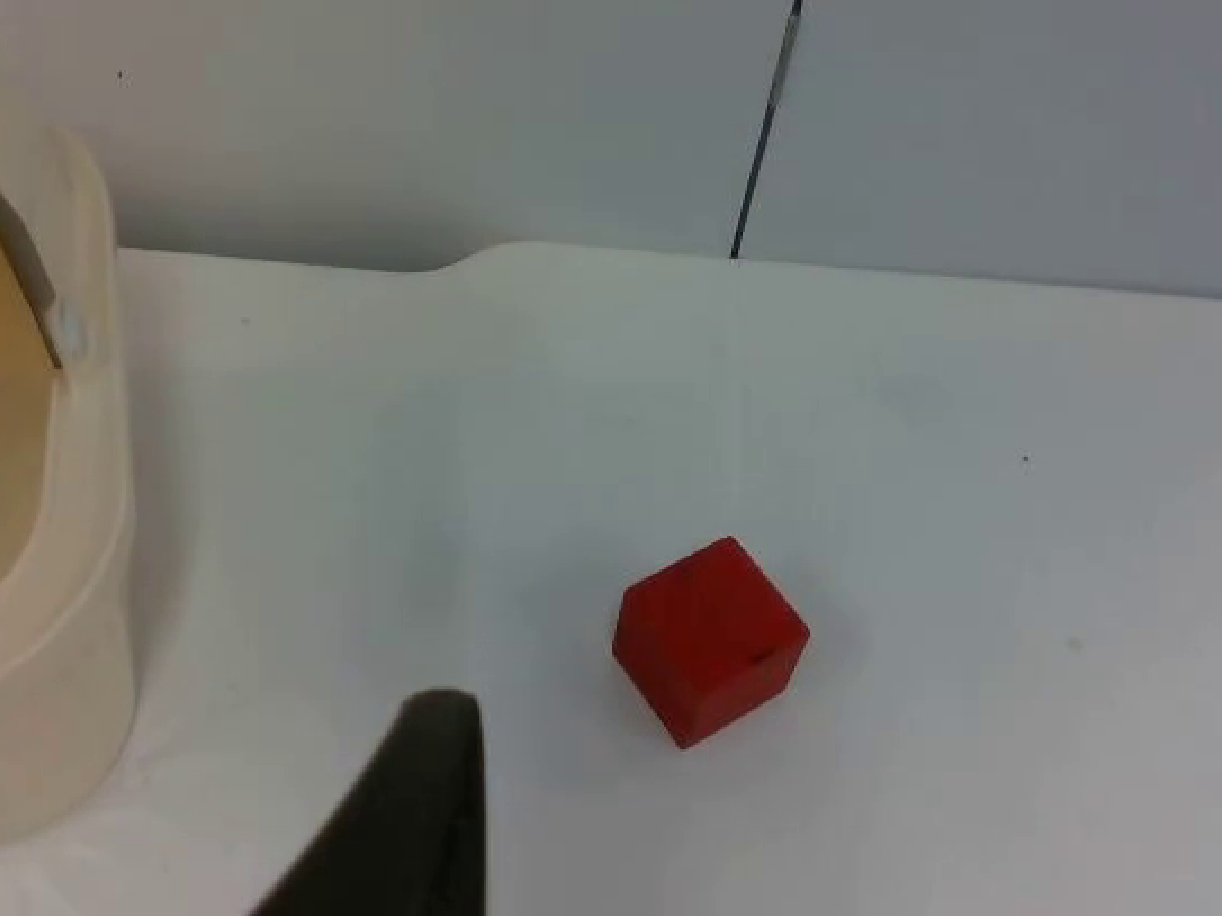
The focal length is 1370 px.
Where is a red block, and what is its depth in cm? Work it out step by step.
Location: (710, 640)
Opposite edges: (637, 687), (775, 590)
Size in pixels = sqrt((775 - 637)^2 + (687 - 590)^2) = 169 px
True size: about 6.7 cm
Depth = focal length * true size / size in pixels = 1370 * 6.7 / 169 = 54.3 cm
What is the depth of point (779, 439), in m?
0.629
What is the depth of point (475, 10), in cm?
58.7
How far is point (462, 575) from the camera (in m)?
0.571
